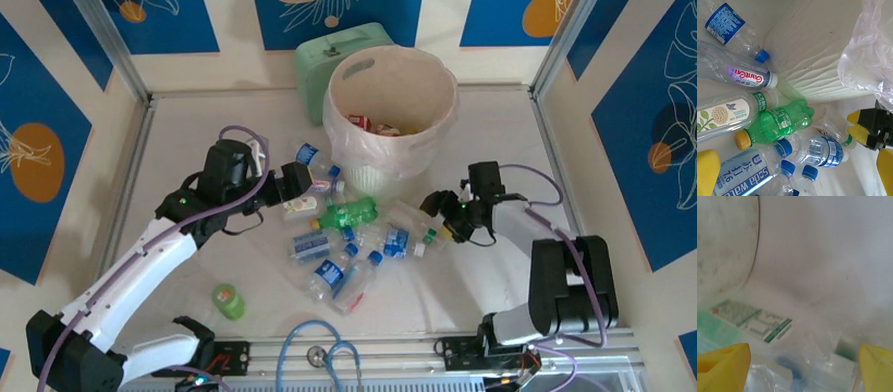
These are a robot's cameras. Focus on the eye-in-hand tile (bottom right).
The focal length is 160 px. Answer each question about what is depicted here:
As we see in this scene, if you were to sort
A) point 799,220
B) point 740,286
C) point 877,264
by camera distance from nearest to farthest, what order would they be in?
point 877,264 < point 799,220 < point 740,286

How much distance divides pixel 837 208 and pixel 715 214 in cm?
7.3

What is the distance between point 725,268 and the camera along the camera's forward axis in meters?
0.12

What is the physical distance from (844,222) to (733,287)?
0.371 feet

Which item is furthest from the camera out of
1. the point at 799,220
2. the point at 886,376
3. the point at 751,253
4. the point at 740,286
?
the point at 740,286

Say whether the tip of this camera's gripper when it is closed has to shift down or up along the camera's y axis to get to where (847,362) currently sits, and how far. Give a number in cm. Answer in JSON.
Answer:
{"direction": "down", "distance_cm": 1.8}

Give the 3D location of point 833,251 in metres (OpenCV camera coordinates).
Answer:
(0.024, -0.026, 0.099)

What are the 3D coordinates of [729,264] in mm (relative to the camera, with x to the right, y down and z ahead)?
(-50, -23, 125)

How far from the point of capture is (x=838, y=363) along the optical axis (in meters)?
0.12

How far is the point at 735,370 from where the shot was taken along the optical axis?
77 millimetres

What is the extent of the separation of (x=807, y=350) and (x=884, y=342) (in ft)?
0.22

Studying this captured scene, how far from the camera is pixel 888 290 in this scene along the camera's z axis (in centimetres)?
8.6

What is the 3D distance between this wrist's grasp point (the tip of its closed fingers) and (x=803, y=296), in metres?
0.04

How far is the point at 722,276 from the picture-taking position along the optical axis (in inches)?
5.09

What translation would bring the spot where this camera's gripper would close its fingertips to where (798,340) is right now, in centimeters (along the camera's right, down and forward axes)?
(-0.3, 1.0, 5.5)

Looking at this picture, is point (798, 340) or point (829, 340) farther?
point (798, 340)

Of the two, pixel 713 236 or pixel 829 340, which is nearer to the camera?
pixel 713 236

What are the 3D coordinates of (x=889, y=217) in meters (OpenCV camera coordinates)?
(0.046, -0.037, 0.075)

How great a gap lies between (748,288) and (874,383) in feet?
0.45

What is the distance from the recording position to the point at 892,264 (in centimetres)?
8.1

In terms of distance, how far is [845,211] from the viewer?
87mm

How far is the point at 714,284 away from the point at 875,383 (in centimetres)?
12.6

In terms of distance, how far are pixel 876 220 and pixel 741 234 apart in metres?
0.09

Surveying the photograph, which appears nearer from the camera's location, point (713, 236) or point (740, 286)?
point (713, 236)

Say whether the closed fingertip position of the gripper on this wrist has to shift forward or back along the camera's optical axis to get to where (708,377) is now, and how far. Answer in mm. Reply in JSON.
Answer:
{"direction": "back", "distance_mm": 34}

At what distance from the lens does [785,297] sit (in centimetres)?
14.0

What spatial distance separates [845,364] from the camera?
0.12m
